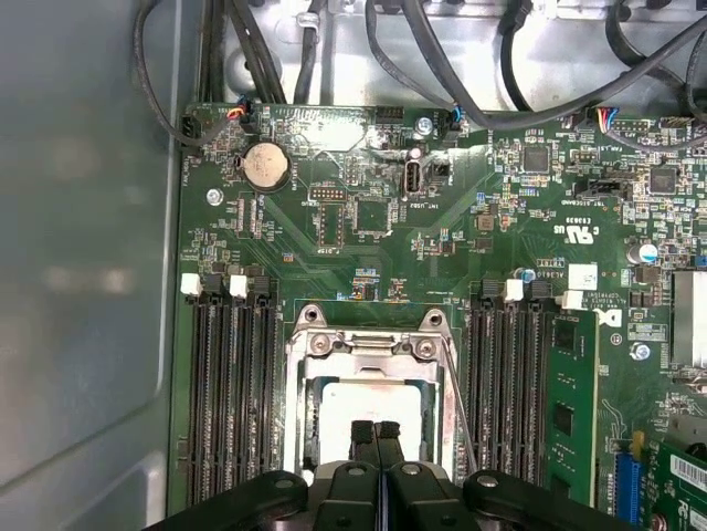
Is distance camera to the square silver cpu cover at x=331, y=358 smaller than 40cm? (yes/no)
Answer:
Yes.
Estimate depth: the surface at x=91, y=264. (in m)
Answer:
I'd estimate 0.140m.
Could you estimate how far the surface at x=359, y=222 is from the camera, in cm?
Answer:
It's 19.9cm away.
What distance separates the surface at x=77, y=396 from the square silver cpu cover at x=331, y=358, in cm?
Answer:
roughly 9.5cm
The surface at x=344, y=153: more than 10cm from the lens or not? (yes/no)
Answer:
Yes.
